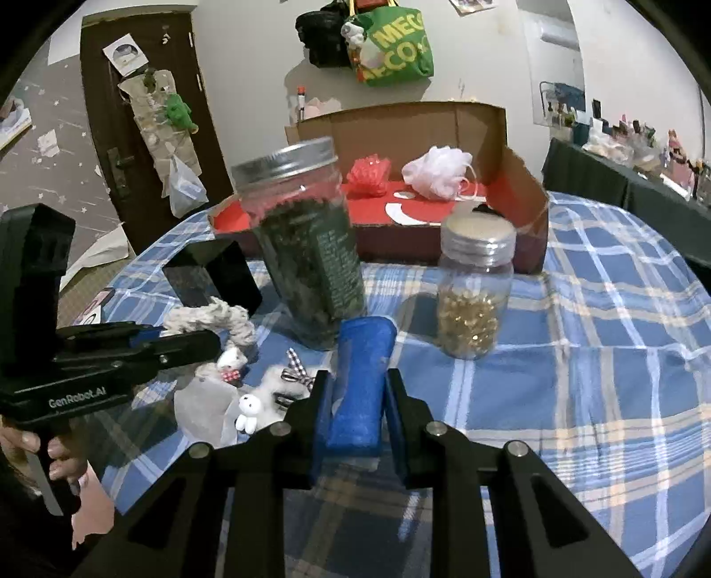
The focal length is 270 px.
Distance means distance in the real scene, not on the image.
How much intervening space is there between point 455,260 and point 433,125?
0.350 m

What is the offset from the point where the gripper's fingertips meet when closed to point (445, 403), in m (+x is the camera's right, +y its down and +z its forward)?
(0.048, 0.015, 0.009)

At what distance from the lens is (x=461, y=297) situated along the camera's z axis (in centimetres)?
13.7

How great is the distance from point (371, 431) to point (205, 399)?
0.102m

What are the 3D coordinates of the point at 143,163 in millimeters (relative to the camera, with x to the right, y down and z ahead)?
(-1039, -709, 884)

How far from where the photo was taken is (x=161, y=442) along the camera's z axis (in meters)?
0.136

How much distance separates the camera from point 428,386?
5.82 inches

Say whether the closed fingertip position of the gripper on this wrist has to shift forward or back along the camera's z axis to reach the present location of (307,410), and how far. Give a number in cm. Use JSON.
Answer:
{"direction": "back", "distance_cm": 4.1}

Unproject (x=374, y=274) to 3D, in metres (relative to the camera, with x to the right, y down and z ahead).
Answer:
(0.016, -0.029, 0.227)

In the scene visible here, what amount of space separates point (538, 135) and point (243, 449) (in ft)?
4.707

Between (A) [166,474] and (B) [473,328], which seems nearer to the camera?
(A) [166,474]

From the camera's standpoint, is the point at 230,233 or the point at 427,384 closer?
the point at 427,384

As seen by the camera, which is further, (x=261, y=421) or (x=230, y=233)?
(x=230, y=233)

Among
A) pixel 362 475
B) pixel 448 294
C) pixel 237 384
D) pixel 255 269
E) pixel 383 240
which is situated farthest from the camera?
pixel 255 269

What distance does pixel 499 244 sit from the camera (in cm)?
11.2

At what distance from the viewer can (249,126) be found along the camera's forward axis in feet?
3.995

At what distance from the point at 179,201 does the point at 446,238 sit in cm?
142.1

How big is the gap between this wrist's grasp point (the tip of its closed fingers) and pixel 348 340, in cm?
2.2

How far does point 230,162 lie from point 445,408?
5.963ft

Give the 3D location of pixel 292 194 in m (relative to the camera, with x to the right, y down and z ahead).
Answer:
(-0.029, -0.053, 0.116)

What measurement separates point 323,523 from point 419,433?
74mm

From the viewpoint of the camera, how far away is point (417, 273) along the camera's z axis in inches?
8.63

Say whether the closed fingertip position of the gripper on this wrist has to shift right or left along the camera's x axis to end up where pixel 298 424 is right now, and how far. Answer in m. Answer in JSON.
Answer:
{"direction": "left", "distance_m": 0.020}

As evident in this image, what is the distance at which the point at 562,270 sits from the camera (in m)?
0.199

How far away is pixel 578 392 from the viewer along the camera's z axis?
0.115m

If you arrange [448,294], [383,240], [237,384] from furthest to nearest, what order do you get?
[383,240] > [237,384] > [448,294]

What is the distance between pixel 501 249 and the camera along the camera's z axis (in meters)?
0.113
